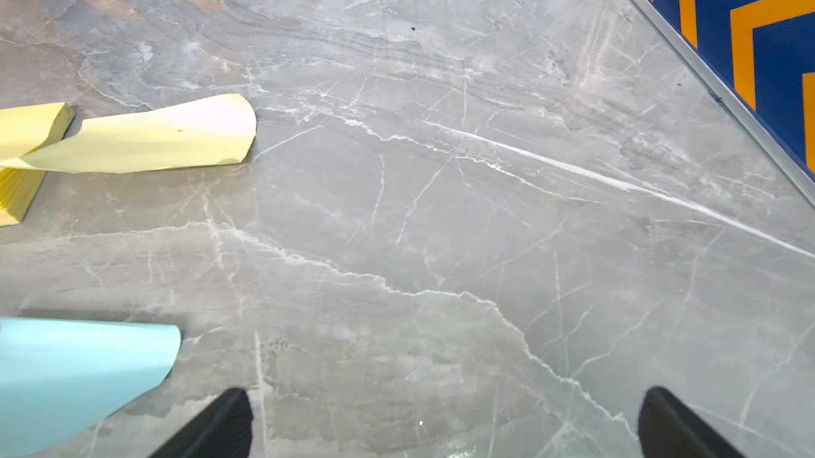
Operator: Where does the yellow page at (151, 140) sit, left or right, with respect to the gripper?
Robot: left
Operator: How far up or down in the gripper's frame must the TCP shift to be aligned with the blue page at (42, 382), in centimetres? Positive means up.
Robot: -4.6
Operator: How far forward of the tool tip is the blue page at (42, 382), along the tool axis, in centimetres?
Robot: 4.2
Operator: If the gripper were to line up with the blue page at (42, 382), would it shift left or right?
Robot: left
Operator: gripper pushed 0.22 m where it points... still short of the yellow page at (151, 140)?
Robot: nope
